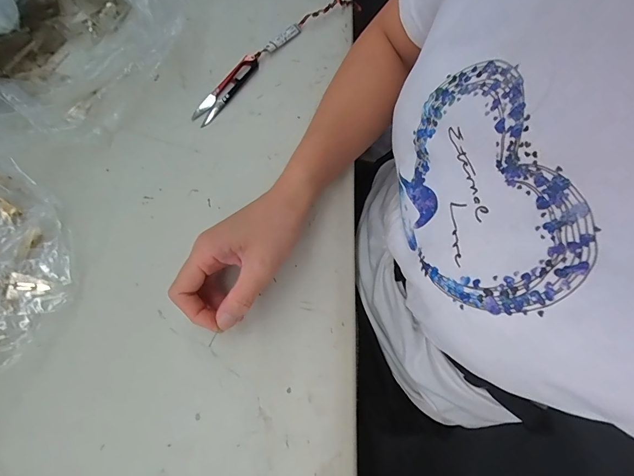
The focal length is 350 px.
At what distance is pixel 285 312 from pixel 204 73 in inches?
11.76

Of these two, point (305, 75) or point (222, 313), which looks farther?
point (305, 75)

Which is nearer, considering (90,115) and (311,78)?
(90,115)

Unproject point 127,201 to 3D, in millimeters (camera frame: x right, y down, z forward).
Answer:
(-193, -37, 351)

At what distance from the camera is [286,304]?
0.331 meters

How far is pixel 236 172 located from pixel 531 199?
0.273 metres

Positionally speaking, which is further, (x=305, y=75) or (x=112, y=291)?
(x=305, y=75)

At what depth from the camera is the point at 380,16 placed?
0.356 meters

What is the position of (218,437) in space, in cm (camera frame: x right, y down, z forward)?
(-8.3, 16.6, 29.5)

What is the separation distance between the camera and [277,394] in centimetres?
30.8

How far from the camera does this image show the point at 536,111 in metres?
0.176

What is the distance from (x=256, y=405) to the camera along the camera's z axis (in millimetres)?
304

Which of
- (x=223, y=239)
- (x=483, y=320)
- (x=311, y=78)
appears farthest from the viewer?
(x=311, y=78)

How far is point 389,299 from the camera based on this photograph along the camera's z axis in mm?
395

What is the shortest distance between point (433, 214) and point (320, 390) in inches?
7.07

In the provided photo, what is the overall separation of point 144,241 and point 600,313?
35.0 centimetres

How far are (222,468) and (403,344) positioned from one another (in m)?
0.208

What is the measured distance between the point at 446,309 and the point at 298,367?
151 mm

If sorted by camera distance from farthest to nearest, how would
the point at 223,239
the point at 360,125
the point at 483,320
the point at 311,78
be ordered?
the point at 311,78 → the point at 360,125 → the point at 223,239 → the point at 483,320

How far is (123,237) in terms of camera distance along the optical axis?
341mm

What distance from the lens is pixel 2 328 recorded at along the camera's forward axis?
0.299 meters

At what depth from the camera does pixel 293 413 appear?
303mm

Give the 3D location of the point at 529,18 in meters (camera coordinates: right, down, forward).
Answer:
(0.109, -0.113, 0.183)
